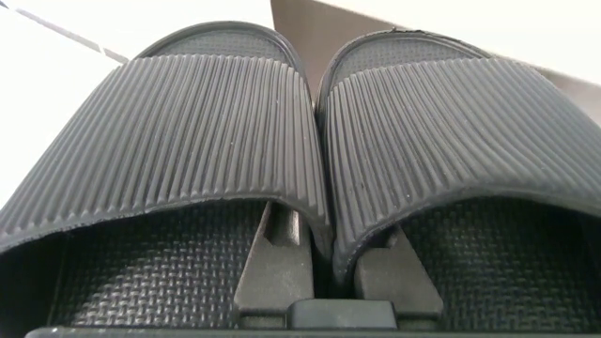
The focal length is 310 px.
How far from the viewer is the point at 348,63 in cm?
13.2

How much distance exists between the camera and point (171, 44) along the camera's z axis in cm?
13.5

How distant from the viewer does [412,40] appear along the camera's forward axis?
0.141 m
